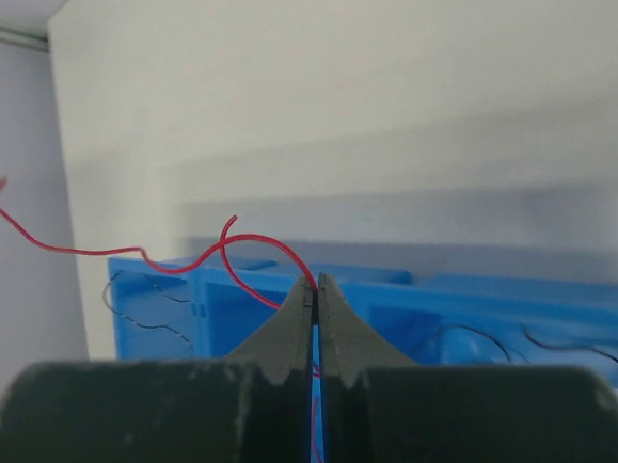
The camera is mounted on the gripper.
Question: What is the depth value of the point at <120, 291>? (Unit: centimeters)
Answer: 44.1cm

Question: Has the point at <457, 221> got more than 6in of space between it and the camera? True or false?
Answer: True

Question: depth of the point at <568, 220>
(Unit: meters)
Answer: 0.270m

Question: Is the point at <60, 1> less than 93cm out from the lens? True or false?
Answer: True

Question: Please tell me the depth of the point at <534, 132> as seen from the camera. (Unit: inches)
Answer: 11.0in

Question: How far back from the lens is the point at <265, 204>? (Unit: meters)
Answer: 0.442m

